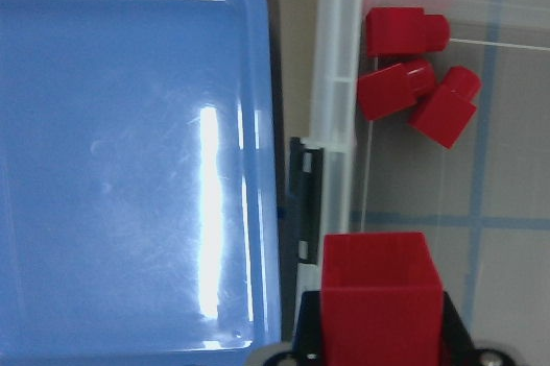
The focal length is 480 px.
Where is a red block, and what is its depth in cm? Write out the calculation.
Position in the image: (381, 295)
Edge pixels: (321, 313), (441, 313)
Size in pixels = 441 - 321 = 120 px
Real size ≈ 3.1 cm
Depth = focal length · real size / size in pixels = 480 · 3.1 / 120 = 12.4 cm
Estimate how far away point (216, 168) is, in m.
0.373
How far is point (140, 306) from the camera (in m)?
0.389
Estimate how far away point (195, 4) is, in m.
0.350
